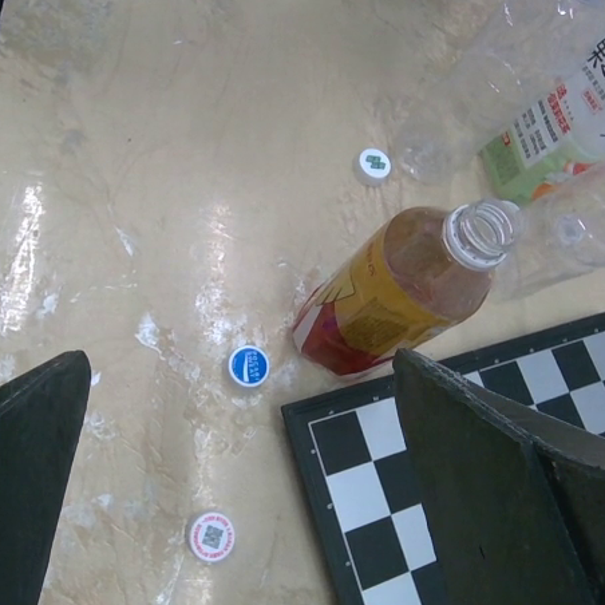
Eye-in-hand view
To correct an aim that landed on the bottle @ [419, 277] when the blue cap @ [248, 362] was the target, which way in the image should it move, right or left?
left
If a camera's view just spans the white cap @ [212, 532], would the bottle @ [419, 277] at that same distance fit inside it too?
no
Which would you need a smaller bag to carry, the bottle @ [419, 277] or the white cap @ [212, 532]?
the white cap
Sliding the white cap @ [212, 532] straight sideways in the image until it meets the bottle @ [419, 277], which direction would it travel: left or right?
right
